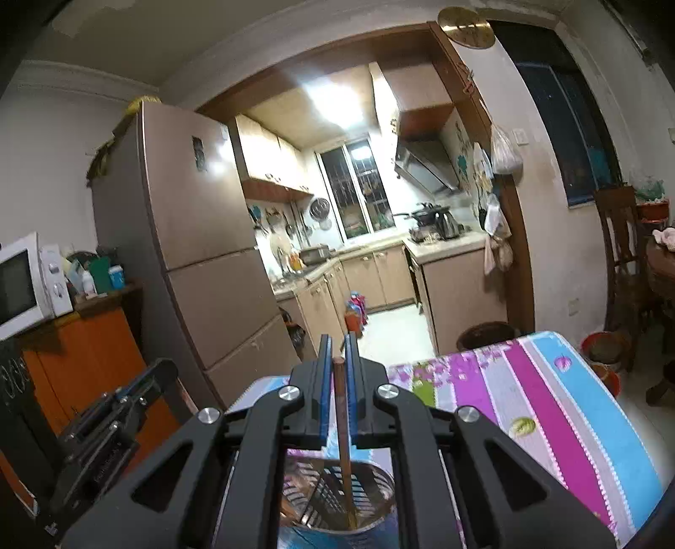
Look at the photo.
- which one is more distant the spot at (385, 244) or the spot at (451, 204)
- the spot at (385, 244)
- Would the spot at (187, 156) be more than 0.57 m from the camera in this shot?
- yes
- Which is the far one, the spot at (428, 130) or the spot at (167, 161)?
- the spot at (428, 130)
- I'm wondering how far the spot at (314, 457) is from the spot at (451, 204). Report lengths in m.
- 2.45 m
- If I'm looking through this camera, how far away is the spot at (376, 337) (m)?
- 2.49 m
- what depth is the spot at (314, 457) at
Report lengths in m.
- 0.20 m
